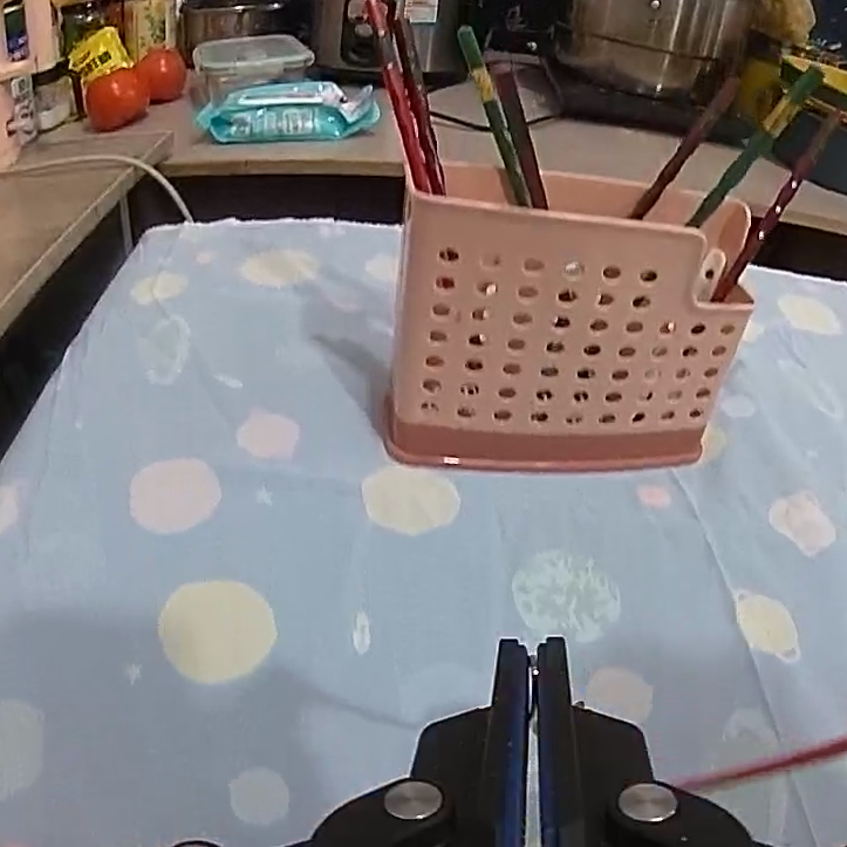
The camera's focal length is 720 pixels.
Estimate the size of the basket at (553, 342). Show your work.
Real size ≈ 15.9 cm
Edge pixels: (556, 469), (586, 177)
Size in the image = √((586 - 556)² + (469 - 177)²) = 294 px
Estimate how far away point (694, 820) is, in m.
0.075
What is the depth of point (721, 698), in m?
0.304
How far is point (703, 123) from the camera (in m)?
0.344
